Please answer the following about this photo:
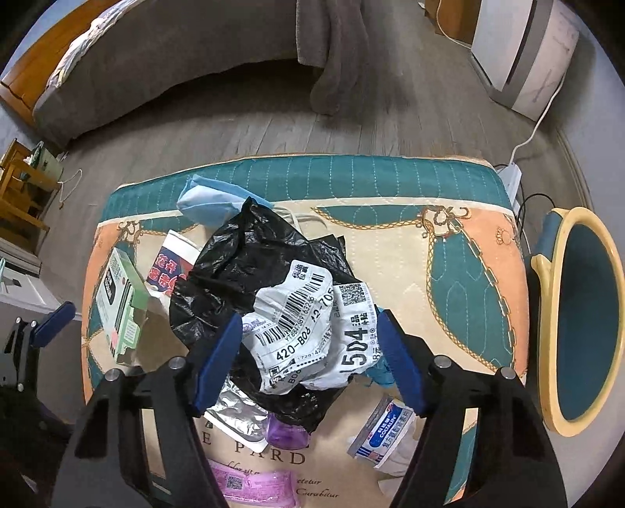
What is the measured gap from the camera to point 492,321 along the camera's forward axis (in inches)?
5.91

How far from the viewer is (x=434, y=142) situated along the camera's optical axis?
1.598 feet

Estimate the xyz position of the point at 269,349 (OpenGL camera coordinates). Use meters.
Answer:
(-0.021, -0.048, -0.116)

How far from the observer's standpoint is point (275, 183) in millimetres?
207

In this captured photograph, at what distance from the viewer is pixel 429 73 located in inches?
22.93

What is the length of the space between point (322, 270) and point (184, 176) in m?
0.200

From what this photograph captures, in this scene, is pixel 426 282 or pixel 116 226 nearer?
pixel 426 282

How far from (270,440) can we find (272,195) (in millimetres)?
198

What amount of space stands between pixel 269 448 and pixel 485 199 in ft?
0.971

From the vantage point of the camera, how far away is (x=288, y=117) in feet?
1.847

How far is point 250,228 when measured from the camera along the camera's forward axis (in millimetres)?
158

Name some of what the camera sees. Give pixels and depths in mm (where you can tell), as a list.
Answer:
- black plastic bag (234, 274): 148 mm
- pink wrapper (249, 485)
- foil blister pack (238, 418): 154 mm
- blue mask (206, 199): 169 mm
- crumpled white shipping label (313, 331): 116 mm
- blue-white sachet (382, 430): 136 mm

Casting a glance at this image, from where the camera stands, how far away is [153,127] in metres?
0.662

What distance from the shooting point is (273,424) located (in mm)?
133

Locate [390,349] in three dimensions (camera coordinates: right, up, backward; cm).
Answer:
(3.5, -4.1, -9.5)

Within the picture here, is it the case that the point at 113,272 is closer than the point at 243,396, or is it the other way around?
the point at 243,396

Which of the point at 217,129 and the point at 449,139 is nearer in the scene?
the point at 449,139

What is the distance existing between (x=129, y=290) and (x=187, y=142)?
620mm
